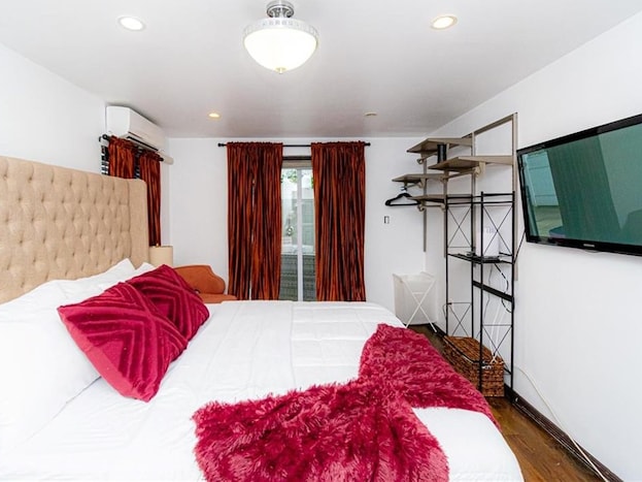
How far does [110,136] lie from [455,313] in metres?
3.69

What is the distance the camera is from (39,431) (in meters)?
1.16

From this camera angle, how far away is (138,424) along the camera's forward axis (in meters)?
1.19

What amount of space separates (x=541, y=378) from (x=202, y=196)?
3.79m

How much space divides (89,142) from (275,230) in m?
2.01

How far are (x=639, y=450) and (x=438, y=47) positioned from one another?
2304 mm

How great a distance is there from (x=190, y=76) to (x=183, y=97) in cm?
46

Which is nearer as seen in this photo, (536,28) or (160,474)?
(160,474)

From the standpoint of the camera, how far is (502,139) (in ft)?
8.81

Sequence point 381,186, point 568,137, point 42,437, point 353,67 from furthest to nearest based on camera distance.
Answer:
point 381,186, point 353,67, point 568,137, point 42,437

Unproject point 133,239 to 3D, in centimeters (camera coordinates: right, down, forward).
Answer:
(-157, -1, 281)

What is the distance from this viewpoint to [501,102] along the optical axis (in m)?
2.68

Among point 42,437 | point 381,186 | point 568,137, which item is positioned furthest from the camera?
point 381,186

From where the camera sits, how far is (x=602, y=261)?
1.81 metres

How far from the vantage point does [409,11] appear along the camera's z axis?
1.57 metres

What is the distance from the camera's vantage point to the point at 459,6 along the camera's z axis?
1.53m

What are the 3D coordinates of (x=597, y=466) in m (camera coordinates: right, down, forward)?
(1.49, 1.21, 1.80)

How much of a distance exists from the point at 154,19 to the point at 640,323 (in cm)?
277

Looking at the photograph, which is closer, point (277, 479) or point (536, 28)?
point (277, 479)

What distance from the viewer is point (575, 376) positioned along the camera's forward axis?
1.99m

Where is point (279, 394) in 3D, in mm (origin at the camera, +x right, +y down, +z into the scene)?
(-165, 615, 1341)

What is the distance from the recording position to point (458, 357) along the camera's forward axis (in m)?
2.82

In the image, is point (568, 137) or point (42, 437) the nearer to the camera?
point (42, 437)
